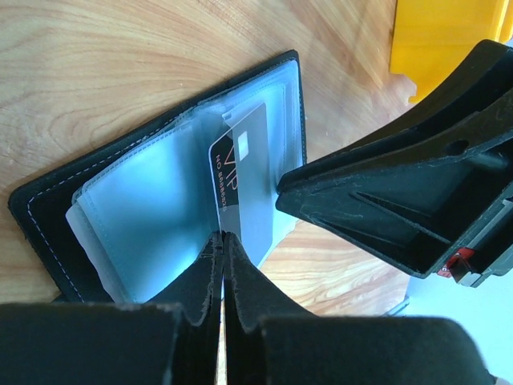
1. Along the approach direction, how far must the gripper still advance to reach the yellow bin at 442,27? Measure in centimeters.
19.8 cm
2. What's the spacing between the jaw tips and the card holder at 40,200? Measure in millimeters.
73 mm
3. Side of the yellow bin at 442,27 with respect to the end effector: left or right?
right
